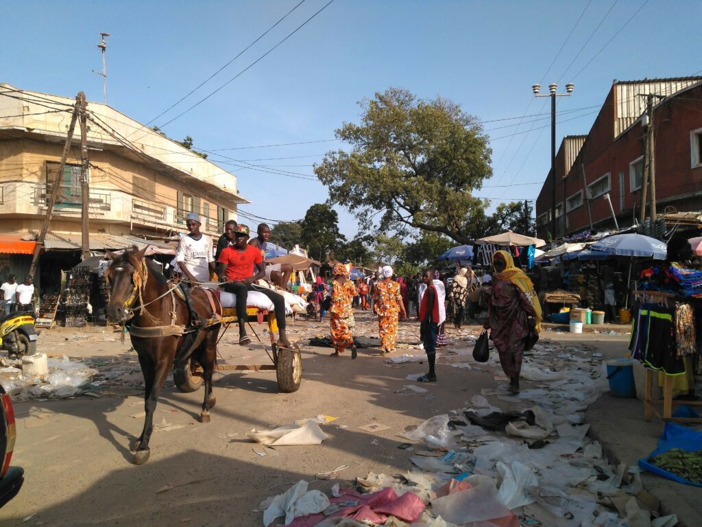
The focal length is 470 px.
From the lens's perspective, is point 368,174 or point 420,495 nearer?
point 420,495

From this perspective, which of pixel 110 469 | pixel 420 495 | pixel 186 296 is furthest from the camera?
pixel 186 296

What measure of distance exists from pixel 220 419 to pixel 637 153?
70.3ft

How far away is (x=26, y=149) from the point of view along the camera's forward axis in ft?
70.5

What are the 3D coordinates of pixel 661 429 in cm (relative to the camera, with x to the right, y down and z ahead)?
(320, 171, 481)

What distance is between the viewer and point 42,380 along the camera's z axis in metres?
8.30

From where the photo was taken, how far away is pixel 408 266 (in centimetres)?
4378

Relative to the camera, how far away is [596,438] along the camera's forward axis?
4816 millimetres

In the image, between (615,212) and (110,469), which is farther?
(615,212)

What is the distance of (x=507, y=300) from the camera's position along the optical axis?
7.02 meters

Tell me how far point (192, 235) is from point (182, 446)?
3.08 metres

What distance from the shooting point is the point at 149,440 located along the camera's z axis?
4984mm

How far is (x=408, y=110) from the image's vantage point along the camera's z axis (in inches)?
1069

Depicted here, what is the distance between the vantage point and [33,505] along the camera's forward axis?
372cm

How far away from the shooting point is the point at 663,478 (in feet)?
11.9

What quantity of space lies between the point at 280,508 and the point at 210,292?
382 cm

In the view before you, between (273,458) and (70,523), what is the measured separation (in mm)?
1755

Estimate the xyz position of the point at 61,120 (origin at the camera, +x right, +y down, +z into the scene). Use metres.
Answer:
(-13.43, -6.63, 21.66)

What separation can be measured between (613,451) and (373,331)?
1203cm

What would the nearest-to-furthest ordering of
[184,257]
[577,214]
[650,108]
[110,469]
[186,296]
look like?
[110,469], [186,296], [184,257], [650,108], [577,214]

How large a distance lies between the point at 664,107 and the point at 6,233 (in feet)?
93.9

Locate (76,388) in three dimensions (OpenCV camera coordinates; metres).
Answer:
(-4.51, 2.06, 7.68)
